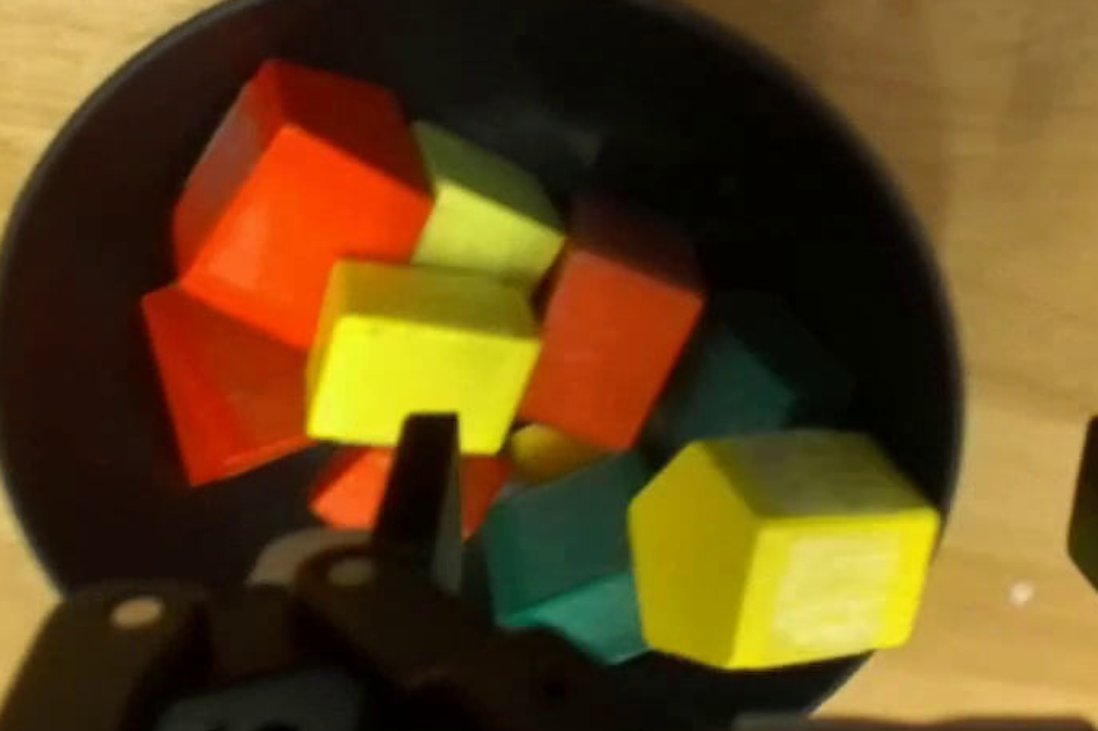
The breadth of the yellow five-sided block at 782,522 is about 5 cm.
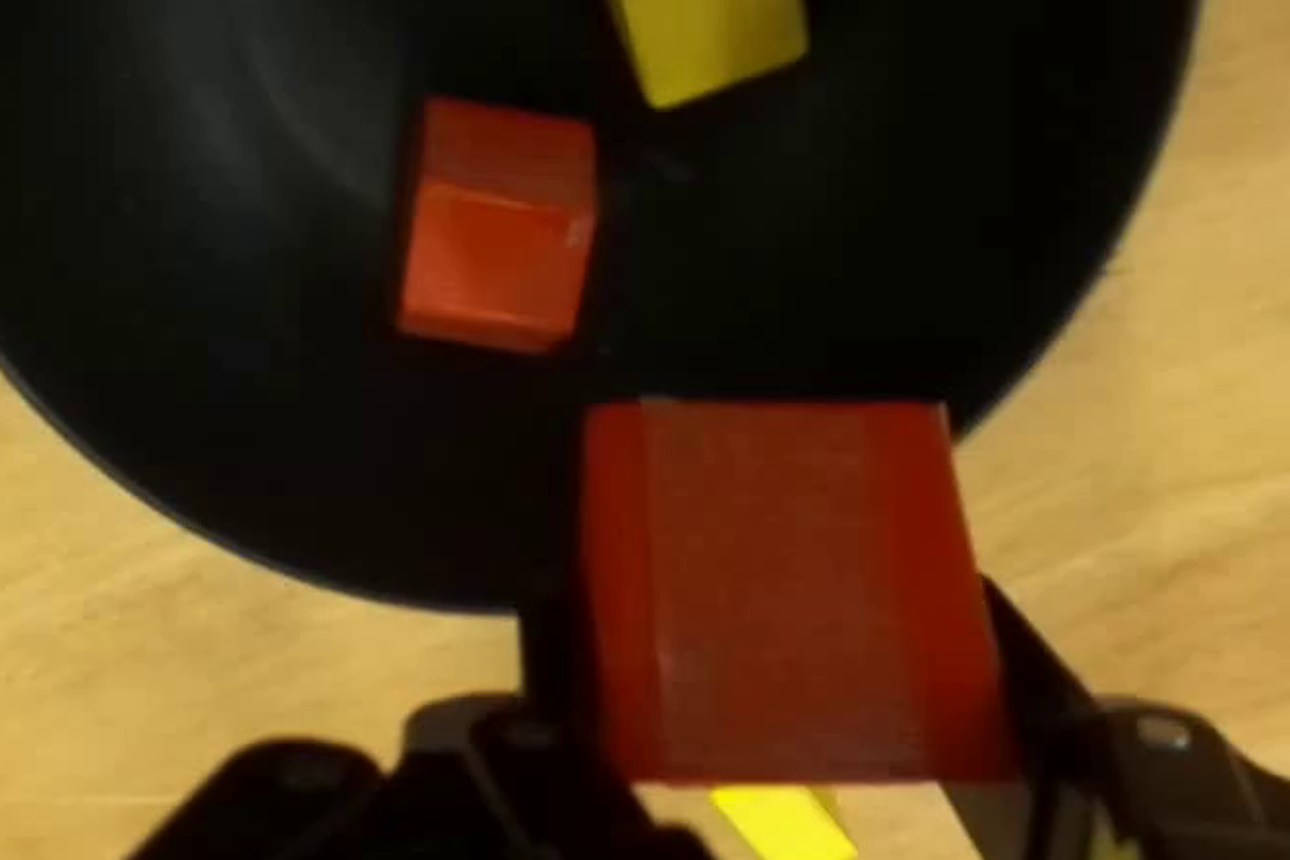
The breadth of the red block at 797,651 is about 4 cm.
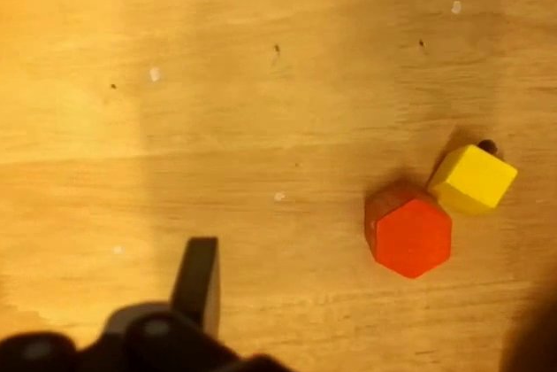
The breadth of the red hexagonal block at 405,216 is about 4 cm.
